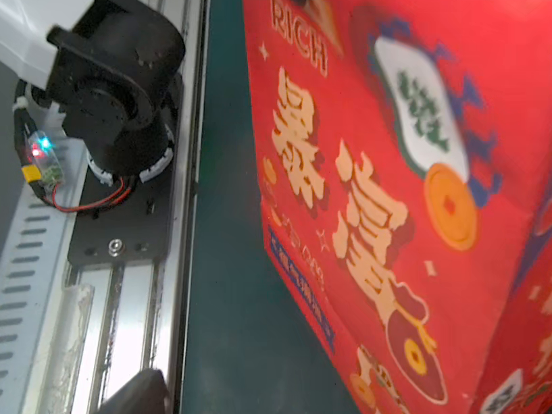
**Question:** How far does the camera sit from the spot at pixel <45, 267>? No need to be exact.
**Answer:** 41 cm

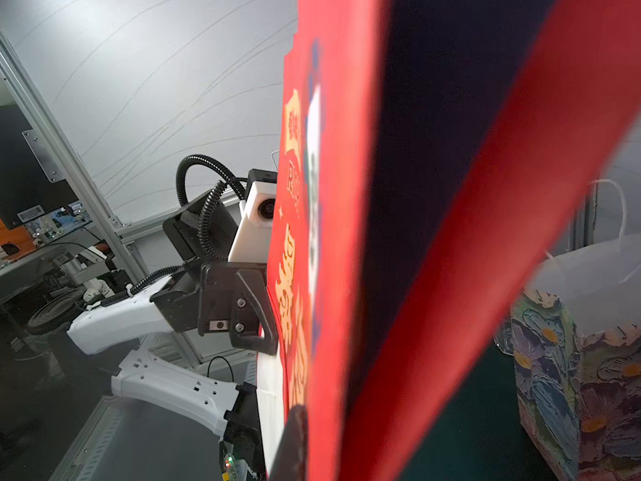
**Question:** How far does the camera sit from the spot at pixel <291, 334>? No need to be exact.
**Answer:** 16 cm

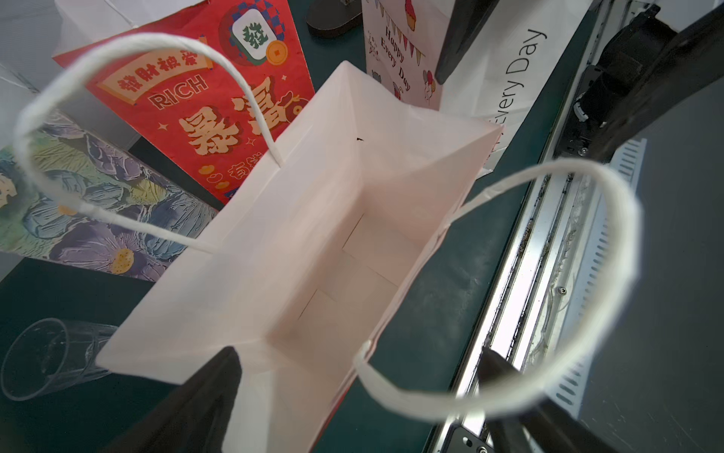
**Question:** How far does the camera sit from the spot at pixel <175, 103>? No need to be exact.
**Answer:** 28 cm

